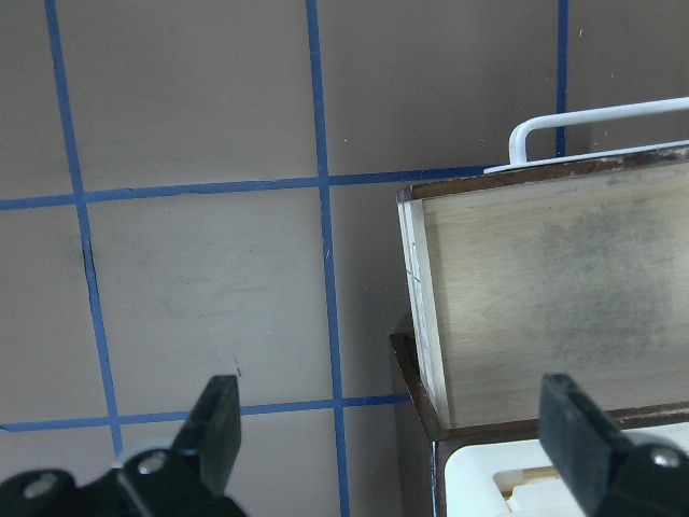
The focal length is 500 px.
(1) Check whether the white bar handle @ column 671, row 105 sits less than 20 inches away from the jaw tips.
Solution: Yep
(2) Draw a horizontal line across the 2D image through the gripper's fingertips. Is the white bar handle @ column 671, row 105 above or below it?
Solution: Above
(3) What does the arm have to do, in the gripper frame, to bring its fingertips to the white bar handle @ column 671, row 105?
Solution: 8.2 inches right, then 4.1 inches up, then 8.8 inches forward
